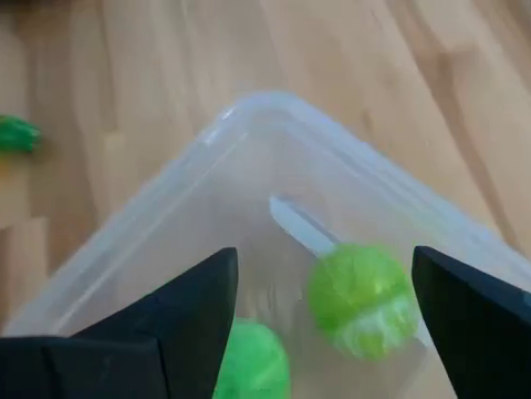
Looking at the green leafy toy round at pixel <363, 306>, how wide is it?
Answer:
48 millimeters
